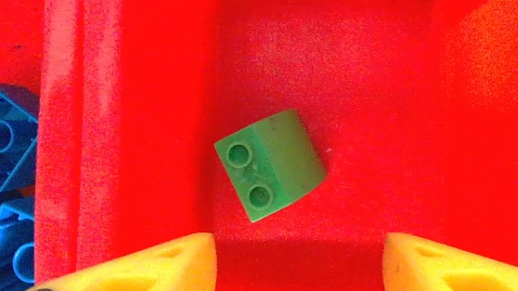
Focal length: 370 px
Operator: Mirror this picture across its vertical midline: is the blue lego at pixel 19,104 now right or left of centre?
Robot: right
Operator: Which half of the frame is the better place to drop a tool that must not touch the blue lego at pixel 19,104, left or right?
Robot: right
